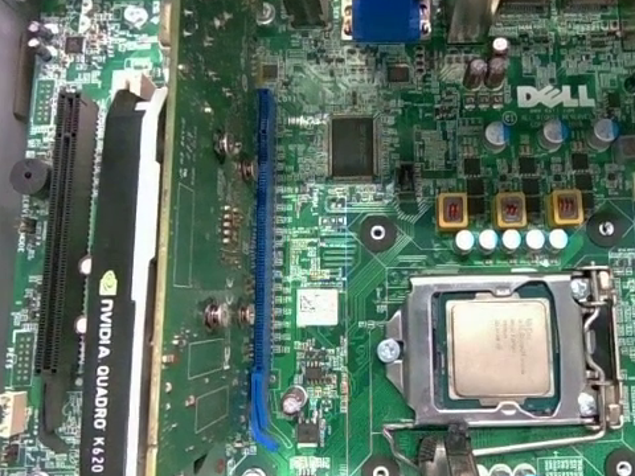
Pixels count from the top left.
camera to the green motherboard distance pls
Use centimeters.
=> 18 centimeters.
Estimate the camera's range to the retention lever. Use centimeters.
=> 16 centimeters.
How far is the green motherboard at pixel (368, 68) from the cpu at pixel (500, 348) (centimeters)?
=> 10 centimeters.
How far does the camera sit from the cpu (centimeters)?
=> 16 centimeters.
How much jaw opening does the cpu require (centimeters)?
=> 3 centimeters.
